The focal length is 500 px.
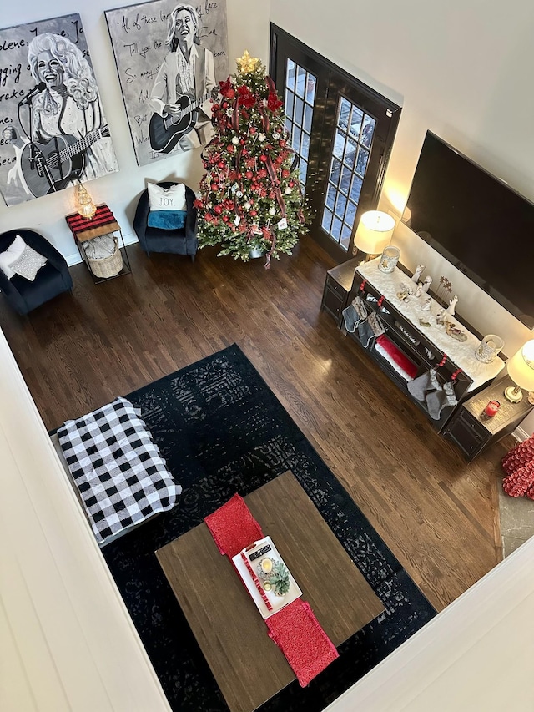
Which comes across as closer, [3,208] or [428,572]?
[428,572]

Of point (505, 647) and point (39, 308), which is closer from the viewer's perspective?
point (505, 647)

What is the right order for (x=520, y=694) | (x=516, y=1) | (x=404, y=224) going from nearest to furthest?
(x=520, y=694)
(x=516, y=1)
(x=404, y=224)

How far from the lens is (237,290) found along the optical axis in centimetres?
533

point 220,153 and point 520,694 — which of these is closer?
point 520,694

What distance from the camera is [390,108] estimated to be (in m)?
3.96

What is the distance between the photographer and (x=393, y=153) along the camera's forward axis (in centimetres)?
425

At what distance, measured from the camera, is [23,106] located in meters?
4.10

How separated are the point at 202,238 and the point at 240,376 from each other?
158 cm

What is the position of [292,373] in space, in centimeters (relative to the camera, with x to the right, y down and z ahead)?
(24, 16, 469)

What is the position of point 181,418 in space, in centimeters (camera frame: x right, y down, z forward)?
(-75, 55, 438)

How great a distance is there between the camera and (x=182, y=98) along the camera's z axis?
4820 millimetres

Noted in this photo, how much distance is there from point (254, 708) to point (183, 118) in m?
4.90

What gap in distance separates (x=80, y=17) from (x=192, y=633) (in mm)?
4685

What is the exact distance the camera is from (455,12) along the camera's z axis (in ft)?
10.5

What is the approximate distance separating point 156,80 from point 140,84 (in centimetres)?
16

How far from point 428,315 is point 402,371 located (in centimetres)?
55

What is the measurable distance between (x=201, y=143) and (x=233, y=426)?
119 inches

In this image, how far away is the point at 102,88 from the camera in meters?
4.42

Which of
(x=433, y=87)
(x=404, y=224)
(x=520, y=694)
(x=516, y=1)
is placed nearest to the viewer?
(x=520, y=694)

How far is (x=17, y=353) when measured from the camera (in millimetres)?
4730

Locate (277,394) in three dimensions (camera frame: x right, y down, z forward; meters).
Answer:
(0.10, 0.35, 4.55)

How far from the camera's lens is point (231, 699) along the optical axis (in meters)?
2.82
